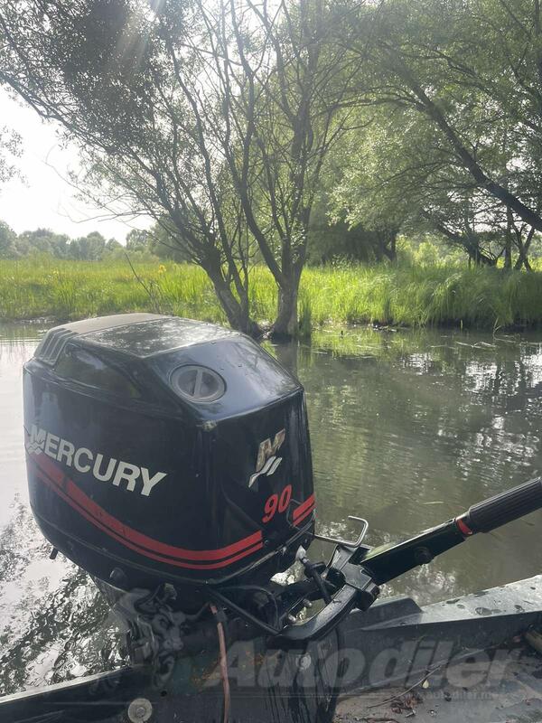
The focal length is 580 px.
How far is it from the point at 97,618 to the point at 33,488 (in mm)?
725

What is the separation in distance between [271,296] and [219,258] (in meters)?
3.21

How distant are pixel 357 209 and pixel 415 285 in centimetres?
210

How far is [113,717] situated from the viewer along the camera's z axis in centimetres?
143

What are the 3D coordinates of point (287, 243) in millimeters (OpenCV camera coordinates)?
(253, -1782, 8805)

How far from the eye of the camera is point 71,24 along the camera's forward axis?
5.78 meters

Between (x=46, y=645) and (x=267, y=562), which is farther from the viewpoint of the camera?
(x=46, y=645)

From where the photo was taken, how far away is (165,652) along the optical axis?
1.45 metres

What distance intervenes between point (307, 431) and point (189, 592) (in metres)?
0.64

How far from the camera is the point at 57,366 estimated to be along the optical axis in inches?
75.8

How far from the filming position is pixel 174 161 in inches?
274

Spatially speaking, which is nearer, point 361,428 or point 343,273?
point 361,428

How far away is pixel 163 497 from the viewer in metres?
1.60

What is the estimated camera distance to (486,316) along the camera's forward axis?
11.6m

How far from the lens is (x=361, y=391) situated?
625cm

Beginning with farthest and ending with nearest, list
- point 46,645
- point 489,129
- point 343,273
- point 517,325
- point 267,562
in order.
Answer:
1. point 343,273
2. point 517,325
3. point 489,129
4. point 46,645
5. point 267,562

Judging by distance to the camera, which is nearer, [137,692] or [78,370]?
[137,692]

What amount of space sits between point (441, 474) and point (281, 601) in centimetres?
256

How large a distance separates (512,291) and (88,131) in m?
8.98

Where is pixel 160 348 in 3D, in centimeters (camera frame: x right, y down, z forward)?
(-34, -4, 180)

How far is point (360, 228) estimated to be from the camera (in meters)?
23.0

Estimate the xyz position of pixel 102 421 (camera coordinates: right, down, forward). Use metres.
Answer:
(-0.49, 0.18, 1.71)

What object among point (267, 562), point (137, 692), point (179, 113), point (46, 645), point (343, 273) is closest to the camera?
point (137, 692)
